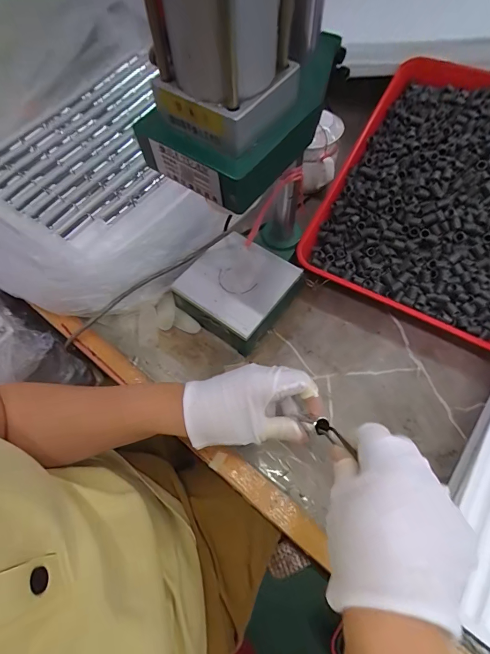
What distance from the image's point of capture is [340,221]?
48.5 centimetres

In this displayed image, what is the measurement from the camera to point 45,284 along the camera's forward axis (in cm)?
42.7

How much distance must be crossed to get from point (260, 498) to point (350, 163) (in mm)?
455

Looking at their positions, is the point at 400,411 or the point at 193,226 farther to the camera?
the point at 193,226

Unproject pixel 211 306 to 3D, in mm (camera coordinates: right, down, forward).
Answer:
(-41, -25, 428)

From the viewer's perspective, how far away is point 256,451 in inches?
15.62

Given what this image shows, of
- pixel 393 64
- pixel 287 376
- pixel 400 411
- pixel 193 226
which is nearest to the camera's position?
pixel 287 376

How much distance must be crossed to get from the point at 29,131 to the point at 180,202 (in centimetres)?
30.9

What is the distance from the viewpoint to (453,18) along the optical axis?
471 mm

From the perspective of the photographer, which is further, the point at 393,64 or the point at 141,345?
the point at 393,64

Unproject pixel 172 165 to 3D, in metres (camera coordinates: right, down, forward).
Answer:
(-0.053, -0.116, 0.254)

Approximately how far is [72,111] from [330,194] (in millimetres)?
426

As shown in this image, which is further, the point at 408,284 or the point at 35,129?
the point at 35,129

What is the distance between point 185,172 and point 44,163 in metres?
0.389

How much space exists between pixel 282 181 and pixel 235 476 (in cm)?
31.9

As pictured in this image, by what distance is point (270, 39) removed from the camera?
0.767 feet

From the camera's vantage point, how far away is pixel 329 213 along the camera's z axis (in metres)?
0.491

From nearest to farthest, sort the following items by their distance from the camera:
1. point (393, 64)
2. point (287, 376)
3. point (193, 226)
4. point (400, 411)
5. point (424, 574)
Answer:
point (424, 574)
point (287, 376)
point (400, 411)
point (193, 226)
point (393, 64)

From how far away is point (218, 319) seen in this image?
41.7cm

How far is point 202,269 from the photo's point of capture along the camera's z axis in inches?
17.78

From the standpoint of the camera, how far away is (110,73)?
58.1 cm

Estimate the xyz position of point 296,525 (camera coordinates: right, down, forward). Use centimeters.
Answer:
(5.0, 19.3, 34.2)

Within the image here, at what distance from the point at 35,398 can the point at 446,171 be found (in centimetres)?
54.3
